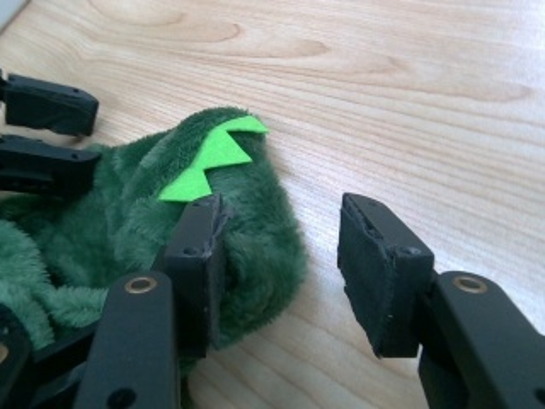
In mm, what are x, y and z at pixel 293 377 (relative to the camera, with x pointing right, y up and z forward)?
(7, -57, 122)

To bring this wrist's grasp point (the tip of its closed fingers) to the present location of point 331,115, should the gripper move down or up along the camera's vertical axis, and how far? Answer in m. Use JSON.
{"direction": "up", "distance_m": 0.045}

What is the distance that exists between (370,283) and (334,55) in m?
0.124

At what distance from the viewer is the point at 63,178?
0.151 metres

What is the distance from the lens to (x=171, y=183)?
0.117m

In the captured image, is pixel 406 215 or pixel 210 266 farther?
pixel 406 215

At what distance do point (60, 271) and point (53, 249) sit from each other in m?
0.014

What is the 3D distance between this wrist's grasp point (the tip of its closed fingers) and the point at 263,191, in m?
0.012

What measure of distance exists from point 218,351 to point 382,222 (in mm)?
80

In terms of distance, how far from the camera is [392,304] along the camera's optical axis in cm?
7.5

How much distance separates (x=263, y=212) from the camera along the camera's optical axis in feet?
0.341

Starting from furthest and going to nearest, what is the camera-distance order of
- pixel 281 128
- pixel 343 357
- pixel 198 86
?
pixel 198 86
pixel 281 128
pixel 343 357

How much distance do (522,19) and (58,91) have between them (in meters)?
0.207

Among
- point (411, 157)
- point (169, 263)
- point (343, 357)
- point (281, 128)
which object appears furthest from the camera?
point (281, 128)

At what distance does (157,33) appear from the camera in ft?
0.693

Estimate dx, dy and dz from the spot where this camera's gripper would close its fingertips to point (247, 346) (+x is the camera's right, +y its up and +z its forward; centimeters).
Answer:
(-1.2, -4.4, 1.7)

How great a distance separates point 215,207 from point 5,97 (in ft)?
0.457

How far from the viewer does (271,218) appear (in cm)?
10.4

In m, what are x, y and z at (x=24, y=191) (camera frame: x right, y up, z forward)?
(-0.101, 0.005, 0.146)

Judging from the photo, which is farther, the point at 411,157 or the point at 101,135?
the point at 101,135

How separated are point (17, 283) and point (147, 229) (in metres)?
0.047

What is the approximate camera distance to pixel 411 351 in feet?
0.259

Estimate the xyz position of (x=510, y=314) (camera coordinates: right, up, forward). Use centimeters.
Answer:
(3.9, -1.8, 6.3)

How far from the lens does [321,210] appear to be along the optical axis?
14.3 centimetres

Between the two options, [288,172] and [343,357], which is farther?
[288,172]

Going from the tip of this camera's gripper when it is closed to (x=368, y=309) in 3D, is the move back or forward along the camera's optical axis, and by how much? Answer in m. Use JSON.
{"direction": "back", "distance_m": 0.029}

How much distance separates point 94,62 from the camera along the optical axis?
0.215 metres
